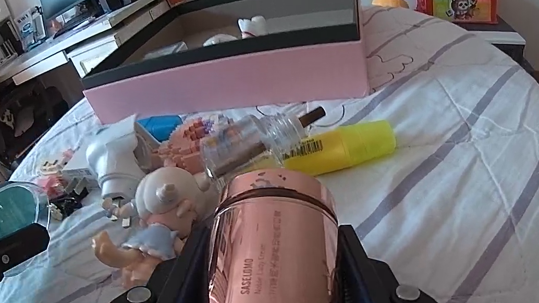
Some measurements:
Edge to edge, the yellow tube @ (347,146) spans two centimetres.
A string stretched from the yellow tube @ (347,146) to the rose-gold jar @ (271,278) would measure eleven centimetres.
When the rose-gold jar @ (271,278) and the yellow tube @ (347,146) are compared by camera distance, the farther is the yellow tube.
